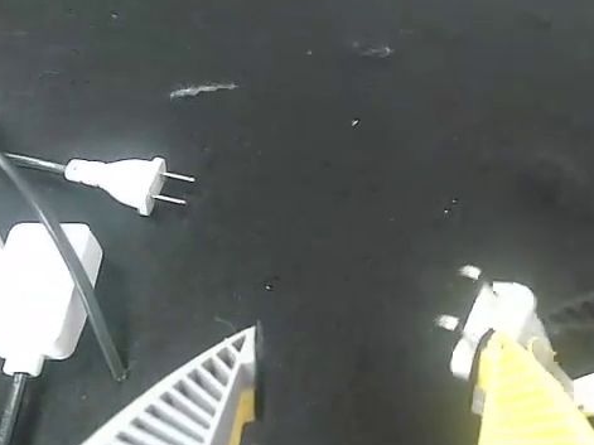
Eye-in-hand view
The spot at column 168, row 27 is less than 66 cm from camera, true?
Yes.

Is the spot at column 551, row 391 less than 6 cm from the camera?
No.

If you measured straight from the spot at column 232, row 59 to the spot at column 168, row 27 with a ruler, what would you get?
About 4.6 cm, straight-line.

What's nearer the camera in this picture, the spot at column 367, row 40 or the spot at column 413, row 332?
The nearer one is the spot at column 413, row 332.

